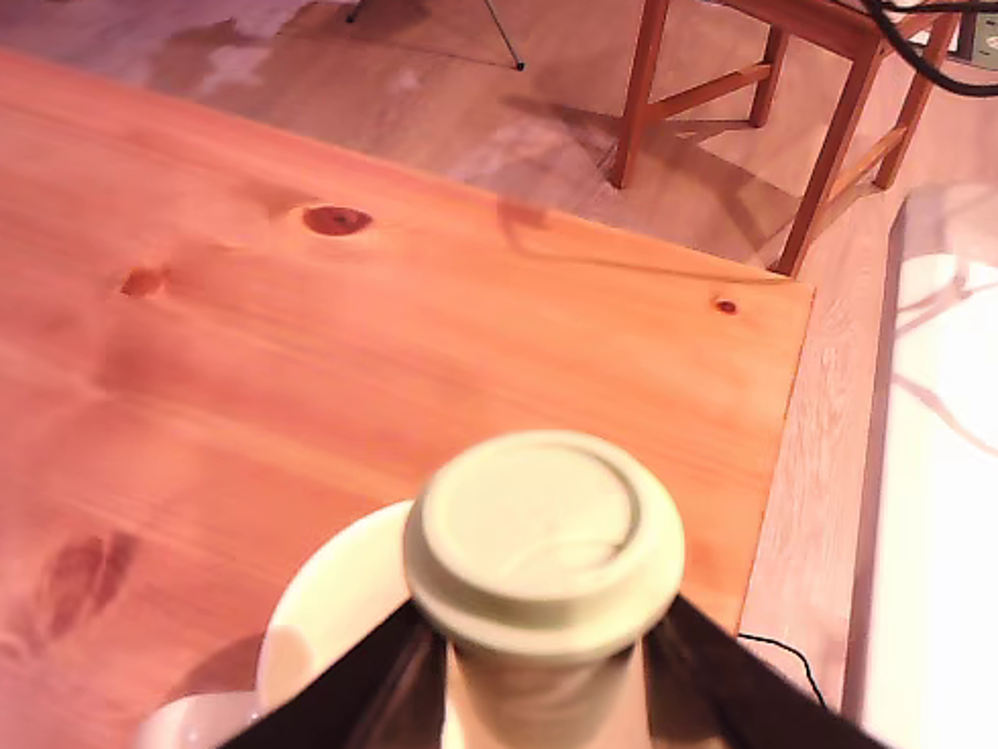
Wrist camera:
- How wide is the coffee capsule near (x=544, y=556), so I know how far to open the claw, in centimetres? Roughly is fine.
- Looks like 3 cm.
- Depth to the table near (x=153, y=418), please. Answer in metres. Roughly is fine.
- The camera is 0.32 m from the table near (x=153, y=418).
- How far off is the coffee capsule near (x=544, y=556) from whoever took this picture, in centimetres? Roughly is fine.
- The depth is 11 cm.
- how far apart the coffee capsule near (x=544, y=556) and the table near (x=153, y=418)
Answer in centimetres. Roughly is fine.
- I get 24 cm.
